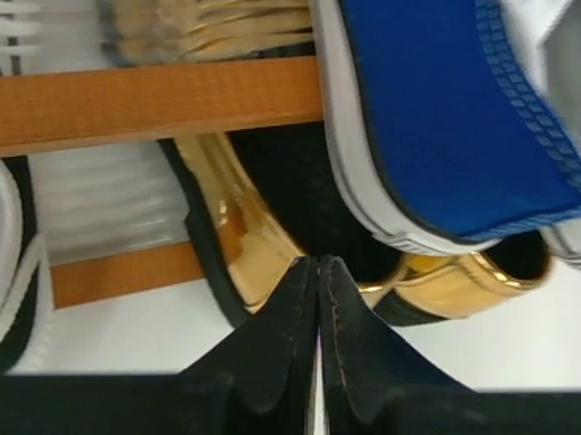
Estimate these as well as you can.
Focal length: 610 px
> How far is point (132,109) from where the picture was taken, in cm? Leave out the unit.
17.4
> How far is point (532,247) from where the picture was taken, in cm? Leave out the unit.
26.1
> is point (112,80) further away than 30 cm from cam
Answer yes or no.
No
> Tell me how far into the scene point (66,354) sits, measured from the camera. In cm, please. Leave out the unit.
30.1
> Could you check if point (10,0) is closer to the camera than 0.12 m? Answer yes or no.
No
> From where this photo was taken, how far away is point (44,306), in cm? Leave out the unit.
24.6
